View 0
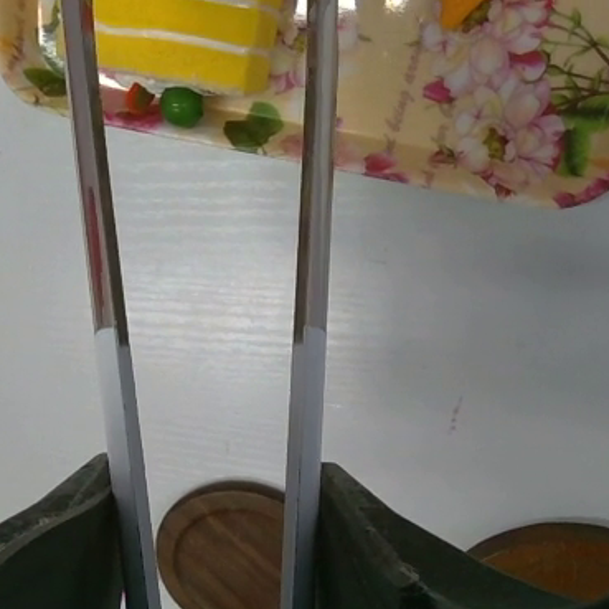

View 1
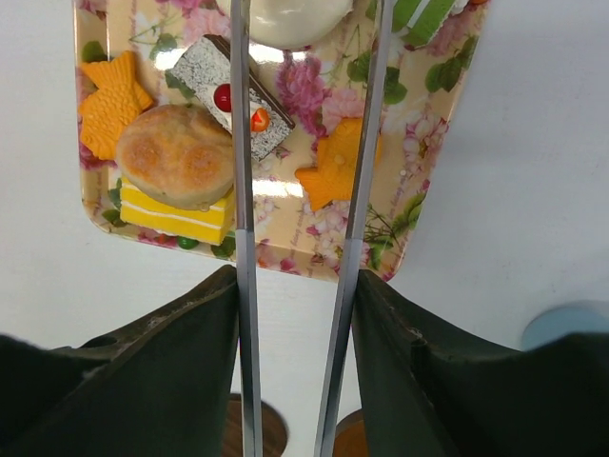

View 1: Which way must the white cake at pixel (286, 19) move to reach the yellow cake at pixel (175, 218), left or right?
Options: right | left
left
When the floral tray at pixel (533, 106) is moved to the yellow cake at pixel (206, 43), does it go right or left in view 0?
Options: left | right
left
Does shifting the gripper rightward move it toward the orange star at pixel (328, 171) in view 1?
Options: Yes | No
Yes
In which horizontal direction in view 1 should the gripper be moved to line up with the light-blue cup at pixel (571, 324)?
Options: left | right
right
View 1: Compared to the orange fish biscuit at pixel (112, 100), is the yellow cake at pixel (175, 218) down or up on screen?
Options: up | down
down
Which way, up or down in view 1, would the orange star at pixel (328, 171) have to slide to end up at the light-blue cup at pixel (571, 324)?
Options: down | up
down
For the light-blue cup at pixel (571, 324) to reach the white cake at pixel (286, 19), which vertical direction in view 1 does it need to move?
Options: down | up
up
